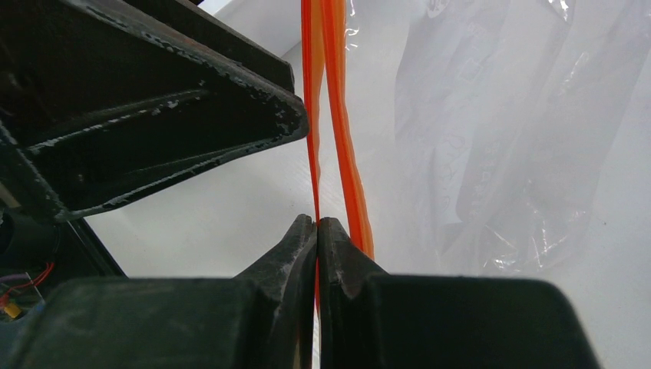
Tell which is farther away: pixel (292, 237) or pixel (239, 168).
pixel (239, 168)
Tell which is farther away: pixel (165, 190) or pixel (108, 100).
pixel (165, 190)
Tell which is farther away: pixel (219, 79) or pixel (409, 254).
pixel (409, 254)
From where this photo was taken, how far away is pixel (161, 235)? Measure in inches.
15.7 in
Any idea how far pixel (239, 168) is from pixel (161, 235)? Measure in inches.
4.9 in
